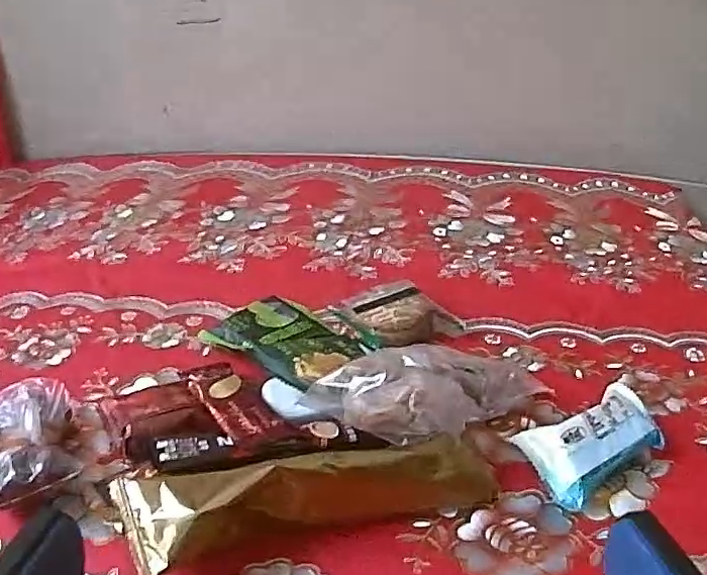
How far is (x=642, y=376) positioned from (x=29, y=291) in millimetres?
456

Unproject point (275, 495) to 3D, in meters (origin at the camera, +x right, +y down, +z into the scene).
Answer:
(-0.034, 0.090, 0.259)

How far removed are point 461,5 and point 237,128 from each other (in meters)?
0.283

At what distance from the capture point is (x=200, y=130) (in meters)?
0.693

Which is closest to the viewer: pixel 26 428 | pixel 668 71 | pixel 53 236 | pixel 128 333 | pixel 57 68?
pixel 26 428

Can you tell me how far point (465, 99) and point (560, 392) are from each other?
1.287ft

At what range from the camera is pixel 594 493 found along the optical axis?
0.289 metres

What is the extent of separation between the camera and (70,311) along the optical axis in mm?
427

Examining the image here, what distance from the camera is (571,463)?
281mm

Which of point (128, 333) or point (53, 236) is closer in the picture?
point (128, 333)

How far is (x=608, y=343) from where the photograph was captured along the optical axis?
0.395 m

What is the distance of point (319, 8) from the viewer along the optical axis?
24.11 inches

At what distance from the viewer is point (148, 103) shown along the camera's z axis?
2.237 ft

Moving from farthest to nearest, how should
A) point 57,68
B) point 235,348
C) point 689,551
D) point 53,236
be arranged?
point 57,68, point 53,236, point 235,348, point 689,551

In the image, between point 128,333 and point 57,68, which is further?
point 57,68

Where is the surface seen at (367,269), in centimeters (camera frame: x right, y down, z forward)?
(1.0, -1.4, 47.5)

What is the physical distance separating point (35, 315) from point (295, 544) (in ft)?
0.915

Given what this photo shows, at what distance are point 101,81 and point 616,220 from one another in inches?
23.18

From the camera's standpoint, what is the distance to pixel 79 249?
0.507 meters

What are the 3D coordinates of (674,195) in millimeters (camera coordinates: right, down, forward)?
(350, -105, 613)

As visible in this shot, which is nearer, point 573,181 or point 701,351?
point 701,351

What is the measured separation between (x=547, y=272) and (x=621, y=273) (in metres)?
0.065

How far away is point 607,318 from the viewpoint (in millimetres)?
420
